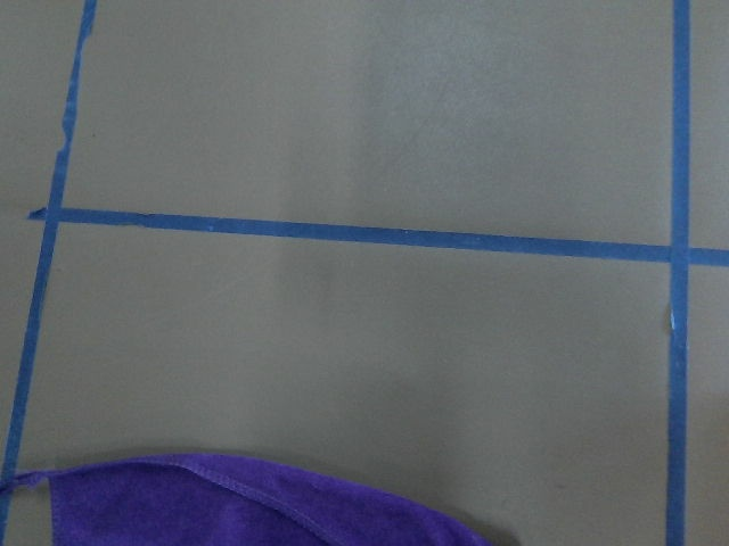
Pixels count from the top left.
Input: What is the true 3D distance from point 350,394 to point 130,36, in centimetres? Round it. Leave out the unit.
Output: 29
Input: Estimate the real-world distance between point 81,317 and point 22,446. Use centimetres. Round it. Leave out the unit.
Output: 9
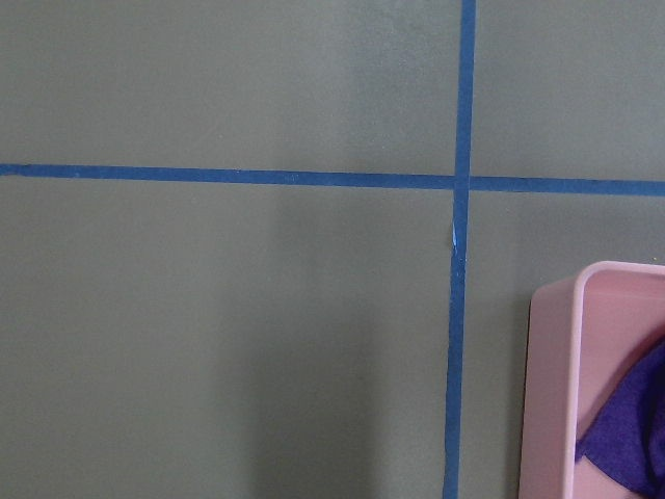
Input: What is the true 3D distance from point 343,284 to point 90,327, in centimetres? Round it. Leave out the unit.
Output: 19
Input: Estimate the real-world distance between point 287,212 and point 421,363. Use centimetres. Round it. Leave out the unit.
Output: 14
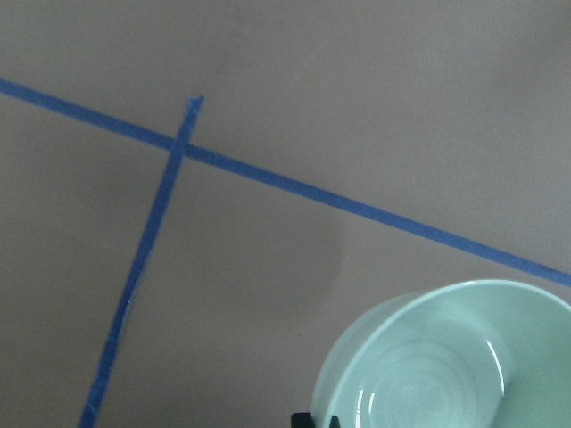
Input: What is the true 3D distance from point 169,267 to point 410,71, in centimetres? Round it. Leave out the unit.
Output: 24
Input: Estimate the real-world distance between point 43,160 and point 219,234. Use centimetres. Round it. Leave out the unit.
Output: 13
